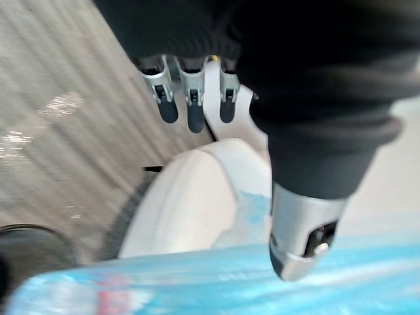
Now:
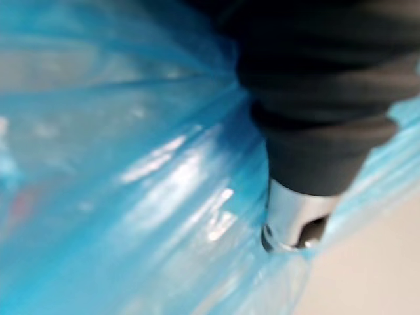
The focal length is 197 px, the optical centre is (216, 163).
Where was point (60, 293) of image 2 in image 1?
out of view
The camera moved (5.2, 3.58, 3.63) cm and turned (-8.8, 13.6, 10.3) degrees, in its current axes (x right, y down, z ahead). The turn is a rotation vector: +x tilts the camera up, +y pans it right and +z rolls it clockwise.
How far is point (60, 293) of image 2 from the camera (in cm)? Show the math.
In image 1: out of view, so can't triangulate
Estimated depth ≈ 16.2 cm
